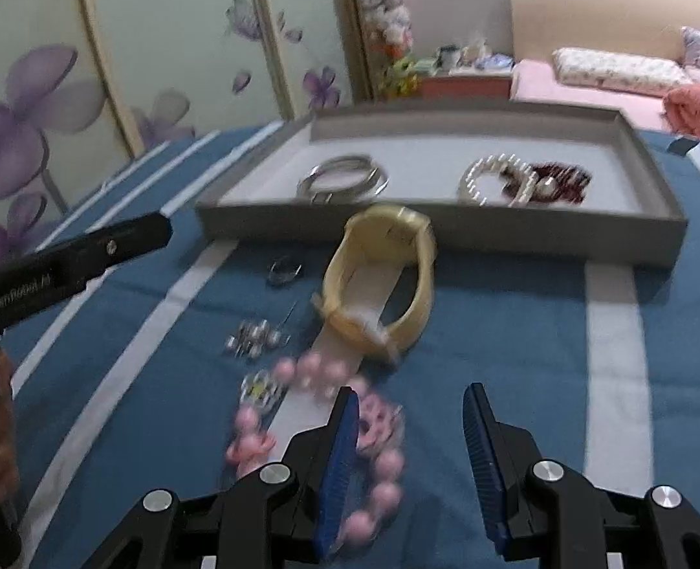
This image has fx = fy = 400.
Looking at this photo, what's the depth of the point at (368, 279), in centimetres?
22.6
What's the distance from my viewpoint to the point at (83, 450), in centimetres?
17.7
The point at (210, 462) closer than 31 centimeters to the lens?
Yep
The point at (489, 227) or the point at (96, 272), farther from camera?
point at (489, 227)
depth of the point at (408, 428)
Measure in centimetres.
15.2
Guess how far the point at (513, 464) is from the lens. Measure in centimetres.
7.5
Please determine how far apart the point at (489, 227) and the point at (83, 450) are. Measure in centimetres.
26.3
